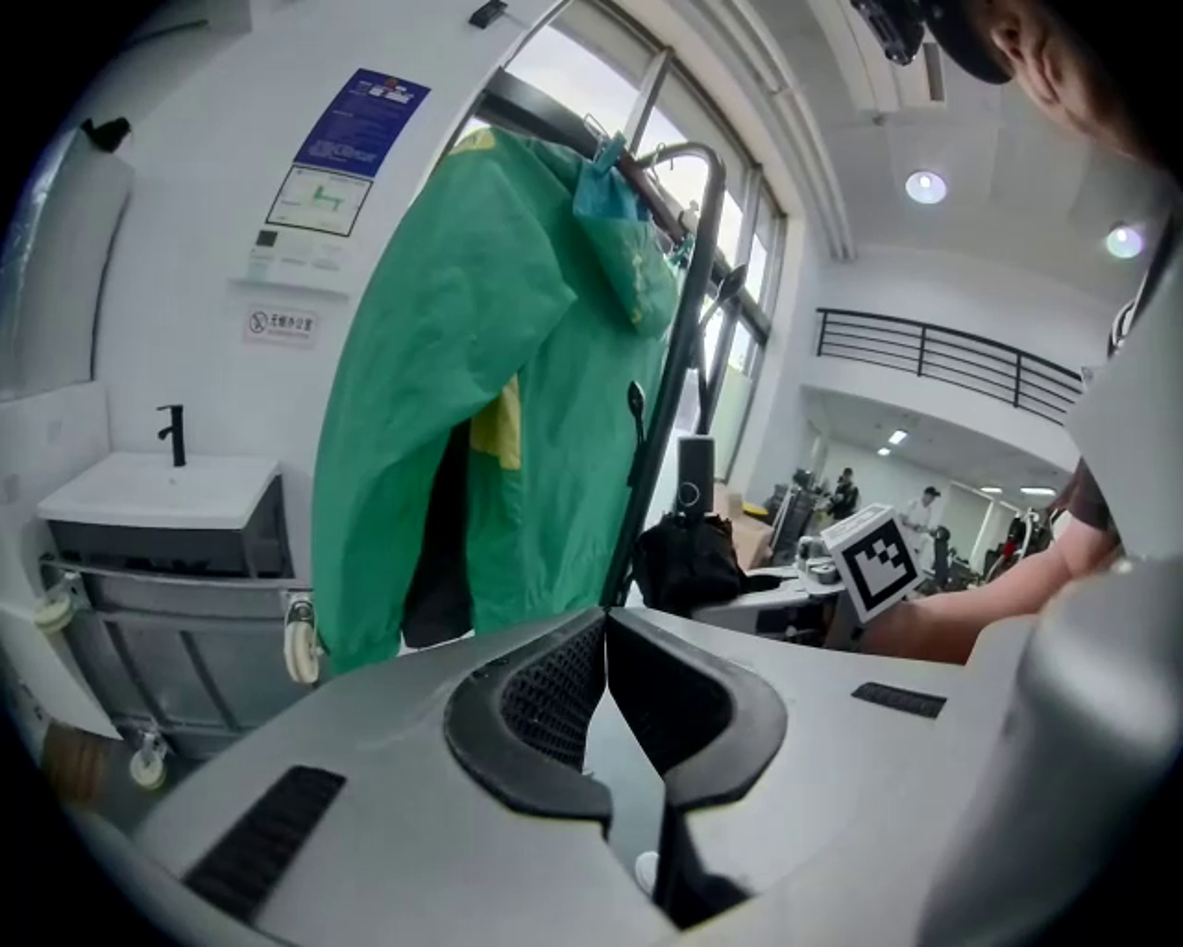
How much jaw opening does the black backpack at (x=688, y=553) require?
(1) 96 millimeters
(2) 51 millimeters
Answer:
(1) 96 millimeters
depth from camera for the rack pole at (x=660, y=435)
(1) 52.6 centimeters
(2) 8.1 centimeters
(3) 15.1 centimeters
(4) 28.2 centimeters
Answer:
(4) 28.2 centimeters
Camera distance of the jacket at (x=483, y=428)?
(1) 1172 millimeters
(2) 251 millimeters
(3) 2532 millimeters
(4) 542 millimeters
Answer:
(2) 251 millimeters
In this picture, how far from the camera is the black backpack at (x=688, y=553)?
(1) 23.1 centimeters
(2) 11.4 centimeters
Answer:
(1) 23.1 centimeters
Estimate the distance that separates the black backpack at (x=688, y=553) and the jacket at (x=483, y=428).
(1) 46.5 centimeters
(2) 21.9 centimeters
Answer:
(2) 21.9 centimeters
